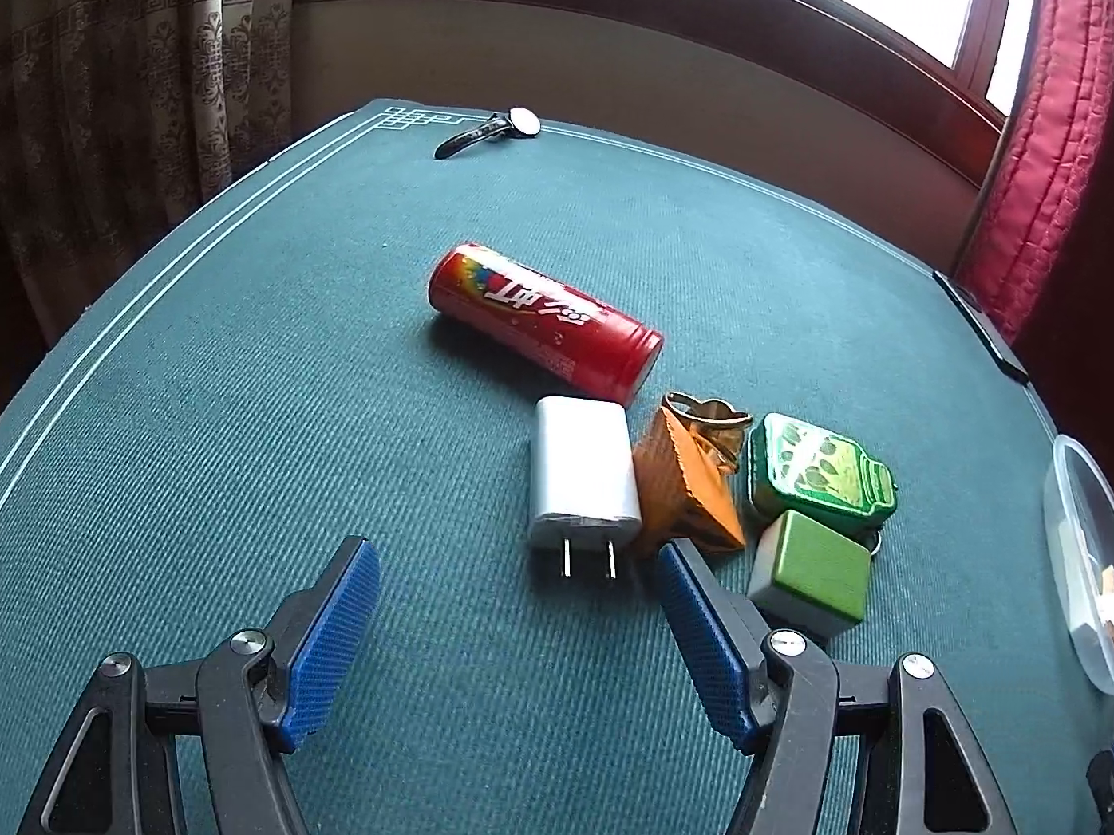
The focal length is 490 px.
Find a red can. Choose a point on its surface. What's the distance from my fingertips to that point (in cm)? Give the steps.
Where the fingertips would meet: at (513, 540), depth ~ 13.1 cm
Red can: at (547, 322), depth ~ 17.2 cm
Ahead = object depth - fingertip depth = 17.2 - 13.1 = 4.1 cm
Right of the fingertips ~ 1.2 cm
Down from the fingertips ~ -6.6 cm
Total distance = sqrt(ahead**2 + right**2 + down**2) = sqrt(4.1**2 + 1.2**2 + (-6.6)**2) = 7.9 cm
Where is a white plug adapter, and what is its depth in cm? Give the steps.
Position in the image: (582, 478)
Edges: (532, 484), (637, 490)
Size in the image = sqrt((637 - 532)**2 + (490 - 484)**2) = 105 px
Actual size ~ 2.9 cm
Distance = focal length * actual size / size in the image = 490 * 2.9 / 105 = 13.5 cm
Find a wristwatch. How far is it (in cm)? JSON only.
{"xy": [495, 130], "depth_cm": 34.3}
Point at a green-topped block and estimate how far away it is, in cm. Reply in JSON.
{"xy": [811, 575], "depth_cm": 12.3}
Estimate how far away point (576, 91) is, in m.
0.53
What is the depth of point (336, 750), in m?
0.10
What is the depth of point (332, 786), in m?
0.09
